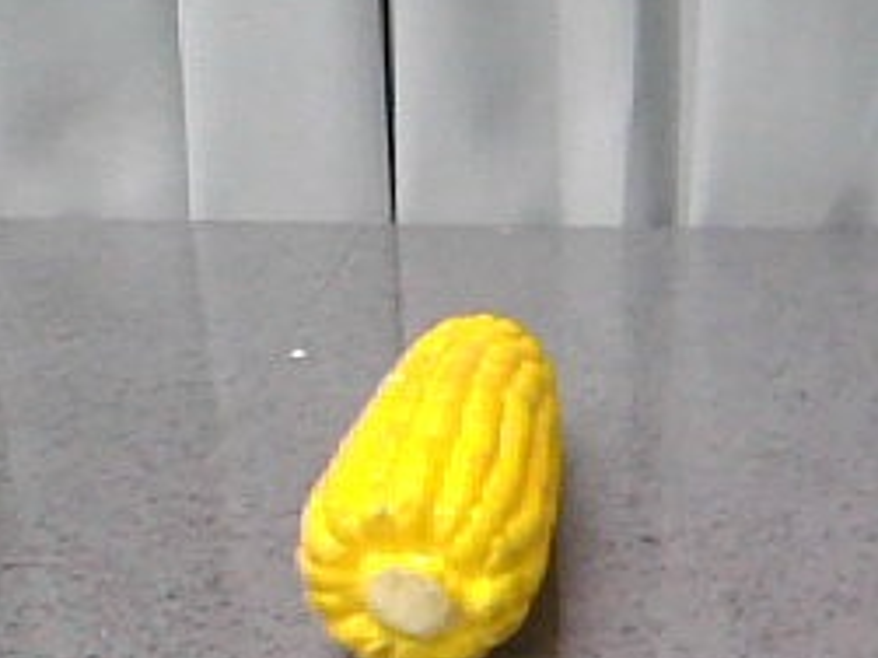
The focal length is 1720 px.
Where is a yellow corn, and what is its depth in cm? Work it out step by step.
Pixel: (428, 523)
Endpoints: (331, 468), (553, 516)
Span in the image = √((553 - 331)² + (516 - 468)²) = 227 px
True span ≈ 4.8 cm
Distance from the camera = focal length × true span / span in the image = 1720 × 4.8 / 227 = 36.4 cm
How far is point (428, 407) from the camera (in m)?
0.378
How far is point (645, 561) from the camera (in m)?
0.419
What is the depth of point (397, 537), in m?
0.338
